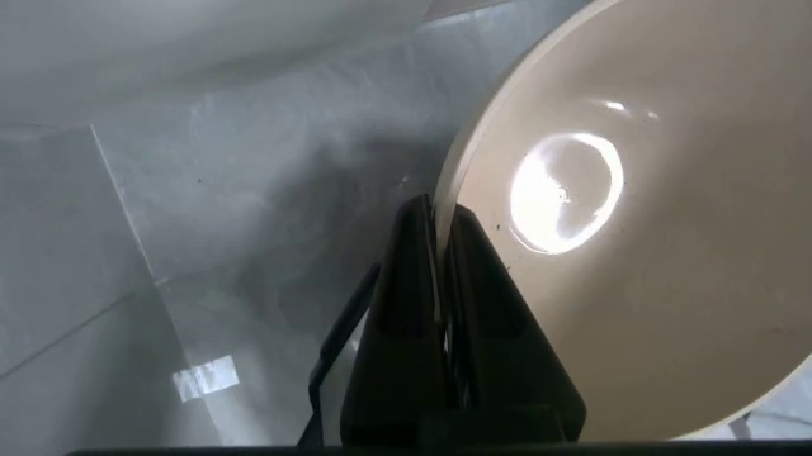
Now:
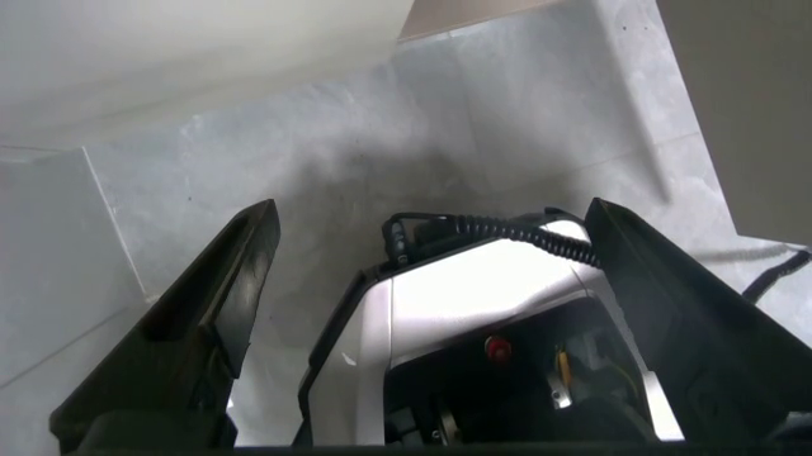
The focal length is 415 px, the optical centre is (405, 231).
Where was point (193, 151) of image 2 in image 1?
[203, 132]
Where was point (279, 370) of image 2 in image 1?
[288, 358]
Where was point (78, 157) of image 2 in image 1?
[85, 136]
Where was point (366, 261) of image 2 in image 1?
[378, 250]
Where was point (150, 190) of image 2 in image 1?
[159, 171]
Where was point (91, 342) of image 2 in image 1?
[99, 327]
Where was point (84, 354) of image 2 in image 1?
[91, 339]
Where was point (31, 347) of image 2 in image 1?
[36, 332]
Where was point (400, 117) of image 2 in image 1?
[418, 100]
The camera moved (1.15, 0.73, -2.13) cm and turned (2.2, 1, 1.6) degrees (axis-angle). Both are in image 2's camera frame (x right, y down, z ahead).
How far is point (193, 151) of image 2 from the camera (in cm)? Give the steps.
Match in image 1: (203, 132)
Lens distortion: small
Corrected for the turn = (203, 132) rotated by (-2.2, -1, -1.6) degrees = (193, 154)
Disparity in y = 154 − 151 = 3 px, too small to triangulate
Depth ≈ 58.9 cm
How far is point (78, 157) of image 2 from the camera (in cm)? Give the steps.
Match in image 1: (85, 136)
Lens distortion: small
Corrected for the turn = (85, 136) rotated by (-2.2, -1, -1.6) degrees = (73, 161)
Disparity in x = 73 − 78 = -5 px, too small to triangulate
Depth ≈ 54.7 cm
